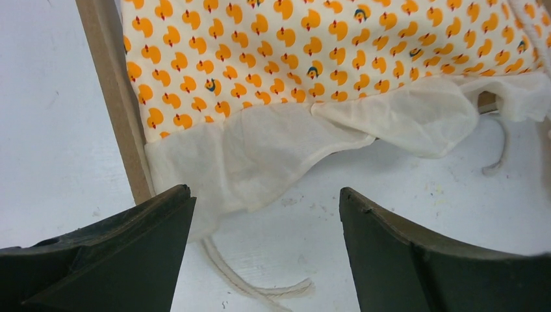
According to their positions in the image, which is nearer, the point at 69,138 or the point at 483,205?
the point at 69,138

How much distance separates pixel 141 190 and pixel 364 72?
220mm

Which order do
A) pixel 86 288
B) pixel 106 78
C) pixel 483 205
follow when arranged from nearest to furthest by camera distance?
pixel 86 288 → pixel 106 78 → pixel 483 205

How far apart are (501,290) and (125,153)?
223 millimetres

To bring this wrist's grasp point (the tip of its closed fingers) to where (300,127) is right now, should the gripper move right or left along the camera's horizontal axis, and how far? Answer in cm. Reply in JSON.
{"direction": "right", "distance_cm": 2.8}

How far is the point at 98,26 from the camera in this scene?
0.706ft

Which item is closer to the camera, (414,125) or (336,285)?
(414,125)

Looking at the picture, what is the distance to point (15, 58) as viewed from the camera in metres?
0.33

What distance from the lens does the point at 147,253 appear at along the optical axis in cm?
9.8

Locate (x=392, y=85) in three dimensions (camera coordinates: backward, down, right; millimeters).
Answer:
(-278, -74, 117)

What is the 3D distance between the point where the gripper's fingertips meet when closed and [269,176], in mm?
88

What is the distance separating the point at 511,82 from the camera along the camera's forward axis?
0.860 feet

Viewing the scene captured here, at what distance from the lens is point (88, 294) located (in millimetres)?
68

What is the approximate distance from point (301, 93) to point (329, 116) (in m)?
0.04

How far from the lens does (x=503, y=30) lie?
265 millimetres

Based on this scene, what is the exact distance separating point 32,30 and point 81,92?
94 mm

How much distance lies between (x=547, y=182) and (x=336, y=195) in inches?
15.20

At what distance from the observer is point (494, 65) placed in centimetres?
28.1

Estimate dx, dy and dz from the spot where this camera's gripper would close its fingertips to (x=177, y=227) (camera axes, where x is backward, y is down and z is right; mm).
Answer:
(24, 14, -38)

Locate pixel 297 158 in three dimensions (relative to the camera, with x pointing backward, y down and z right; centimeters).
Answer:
(-21.9, -0.1, 1.8)

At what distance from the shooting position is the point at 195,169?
0.23m

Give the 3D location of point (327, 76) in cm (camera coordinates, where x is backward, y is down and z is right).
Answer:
(-26.1, -7.7, 5.0)

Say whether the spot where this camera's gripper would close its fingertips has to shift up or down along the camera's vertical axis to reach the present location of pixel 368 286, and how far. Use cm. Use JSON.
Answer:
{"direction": "down", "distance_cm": 3.0}

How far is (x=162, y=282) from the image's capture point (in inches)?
4.33

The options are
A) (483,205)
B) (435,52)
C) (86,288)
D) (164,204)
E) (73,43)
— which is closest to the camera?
(86,288)

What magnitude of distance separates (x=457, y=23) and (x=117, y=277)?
31.1 centimetres

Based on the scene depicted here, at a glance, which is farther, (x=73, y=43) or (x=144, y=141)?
(x=73, y=43)
